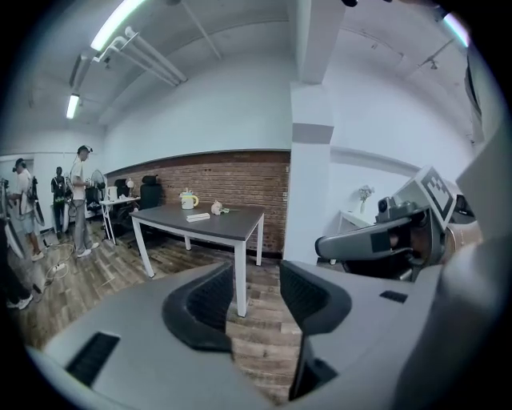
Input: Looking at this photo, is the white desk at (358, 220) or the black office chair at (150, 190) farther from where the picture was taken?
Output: black office chair
